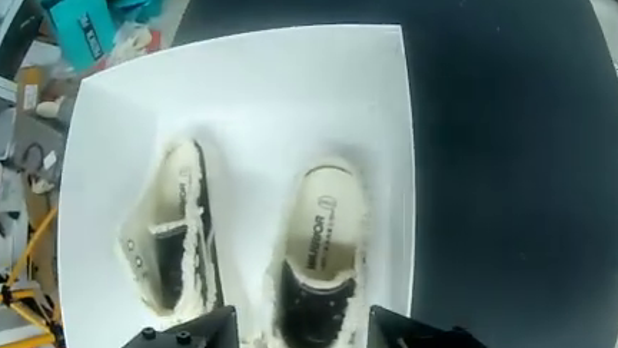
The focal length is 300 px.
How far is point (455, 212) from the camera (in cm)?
28.3
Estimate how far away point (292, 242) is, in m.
0.286
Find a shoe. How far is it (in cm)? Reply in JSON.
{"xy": [314, 281], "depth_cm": 22.3}
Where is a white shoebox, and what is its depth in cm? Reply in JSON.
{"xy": [282, 99], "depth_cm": 30.1}
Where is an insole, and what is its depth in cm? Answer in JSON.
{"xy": [329, 205], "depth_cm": 28.0}
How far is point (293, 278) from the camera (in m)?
0.232
